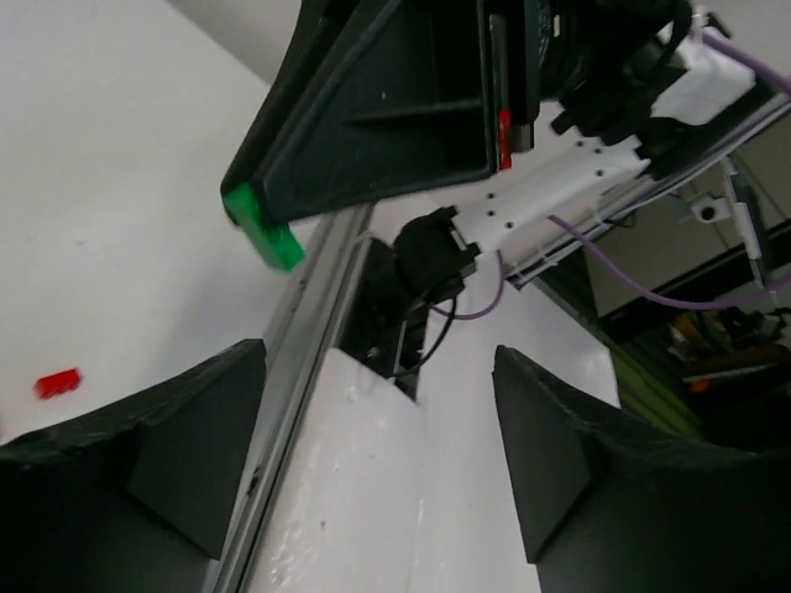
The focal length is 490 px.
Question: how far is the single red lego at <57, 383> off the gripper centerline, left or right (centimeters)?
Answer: Left: 22.3 centimeters.

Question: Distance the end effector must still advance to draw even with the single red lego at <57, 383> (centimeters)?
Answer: Approx. 7.9 centimeters.

